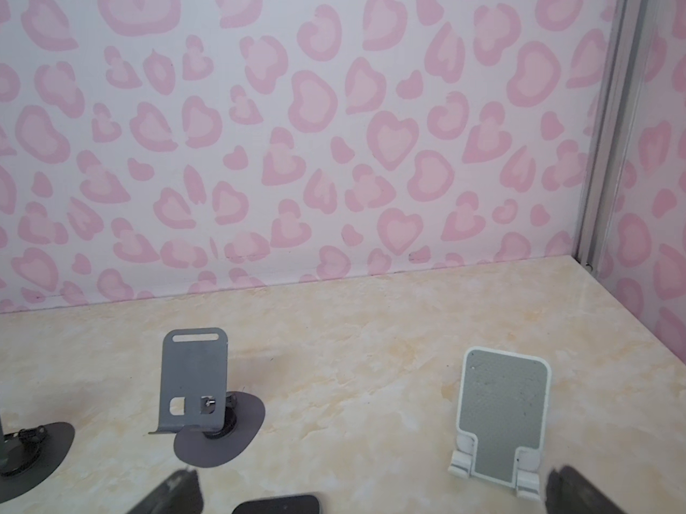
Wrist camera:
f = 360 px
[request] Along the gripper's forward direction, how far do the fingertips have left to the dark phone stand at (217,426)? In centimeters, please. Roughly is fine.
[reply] ~16cm
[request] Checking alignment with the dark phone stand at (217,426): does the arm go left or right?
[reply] left
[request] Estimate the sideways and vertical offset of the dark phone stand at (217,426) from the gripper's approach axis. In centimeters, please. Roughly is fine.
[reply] left 13cm, then down 15cm
